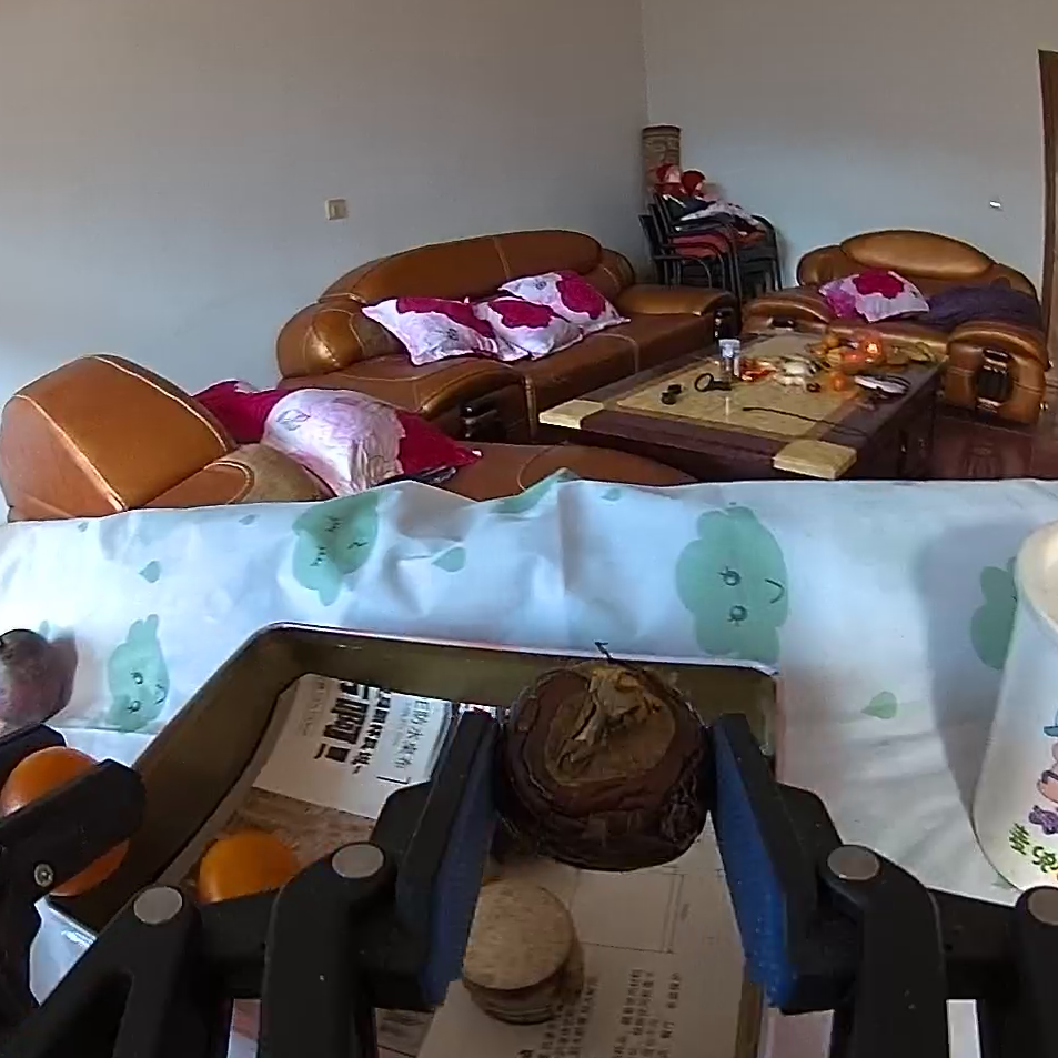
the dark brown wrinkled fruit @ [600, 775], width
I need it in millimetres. I'd say 33 millimetres.
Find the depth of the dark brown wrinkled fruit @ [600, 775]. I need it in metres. About 0.104 metres.
